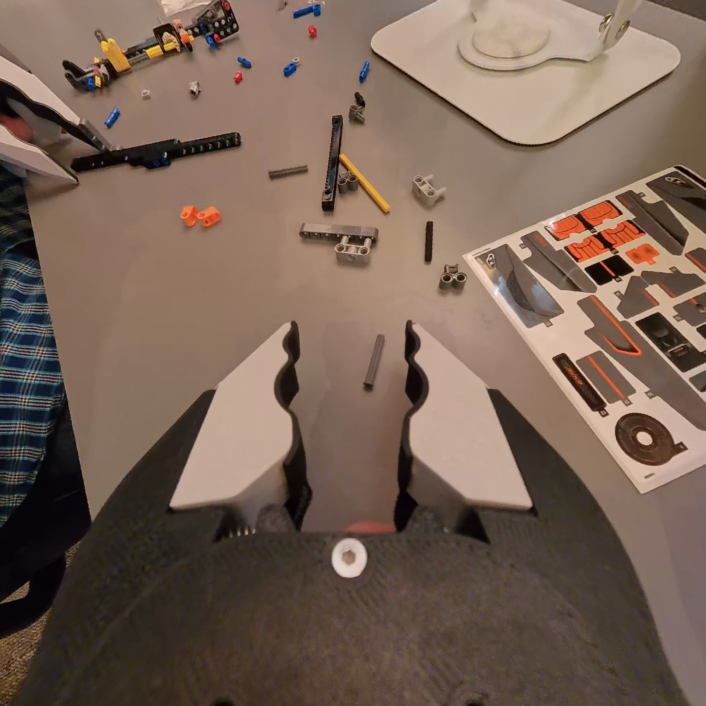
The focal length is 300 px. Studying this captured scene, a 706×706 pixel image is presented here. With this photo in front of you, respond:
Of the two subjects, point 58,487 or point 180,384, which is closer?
point 180,384

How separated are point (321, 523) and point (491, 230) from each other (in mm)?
204

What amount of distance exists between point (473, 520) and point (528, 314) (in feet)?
0.48

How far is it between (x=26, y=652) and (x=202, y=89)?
4.307 feet

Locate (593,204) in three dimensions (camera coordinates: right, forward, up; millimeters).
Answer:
(158, 194, 98)

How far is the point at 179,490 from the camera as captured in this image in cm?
6.3

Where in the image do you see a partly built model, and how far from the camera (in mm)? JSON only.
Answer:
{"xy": [149, 49], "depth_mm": 326}

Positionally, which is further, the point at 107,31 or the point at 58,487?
the point at 107,31

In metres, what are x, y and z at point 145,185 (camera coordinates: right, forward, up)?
(-0.180, 0.257, 0.145)

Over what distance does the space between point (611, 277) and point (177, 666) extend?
9.30 inches

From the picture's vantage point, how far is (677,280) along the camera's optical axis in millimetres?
168

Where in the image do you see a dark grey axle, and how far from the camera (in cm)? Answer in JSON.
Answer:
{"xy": [373, 362], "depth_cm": 16.7}

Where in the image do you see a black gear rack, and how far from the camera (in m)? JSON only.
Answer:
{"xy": [332, 164], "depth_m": 0.228}

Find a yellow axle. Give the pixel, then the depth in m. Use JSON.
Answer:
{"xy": [363, 182], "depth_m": 0.221}

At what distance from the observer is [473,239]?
7.71 inches

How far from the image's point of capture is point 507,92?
0.796ft

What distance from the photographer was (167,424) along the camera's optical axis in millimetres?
172

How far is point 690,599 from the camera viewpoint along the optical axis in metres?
0.12

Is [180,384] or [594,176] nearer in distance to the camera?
[180,384]

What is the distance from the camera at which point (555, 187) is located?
0.668 ft

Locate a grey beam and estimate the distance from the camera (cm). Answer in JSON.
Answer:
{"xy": [338, 232], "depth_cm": 20.2}

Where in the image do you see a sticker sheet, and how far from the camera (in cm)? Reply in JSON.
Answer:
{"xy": [611, 305], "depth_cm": 16.7}

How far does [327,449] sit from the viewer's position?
0.514 feet
